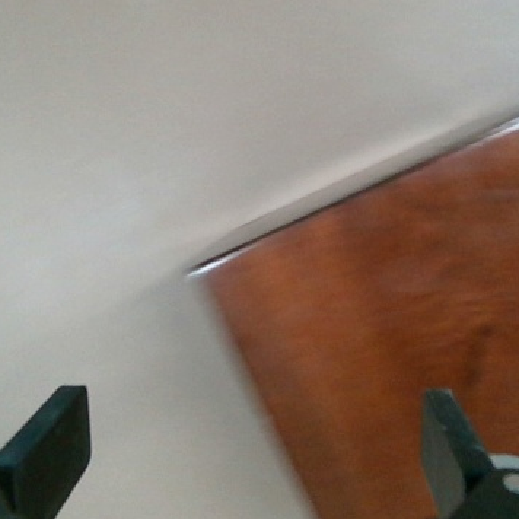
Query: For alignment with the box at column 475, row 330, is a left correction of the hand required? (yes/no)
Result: No
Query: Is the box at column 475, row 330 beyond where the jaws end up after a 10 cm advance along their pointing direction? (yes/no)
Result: Yes
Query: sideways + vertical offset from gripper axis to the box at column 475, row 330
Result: Right 13.1 cm / down 3.7 cm
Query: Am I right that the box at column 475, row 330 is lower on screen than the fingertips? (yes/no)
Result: No
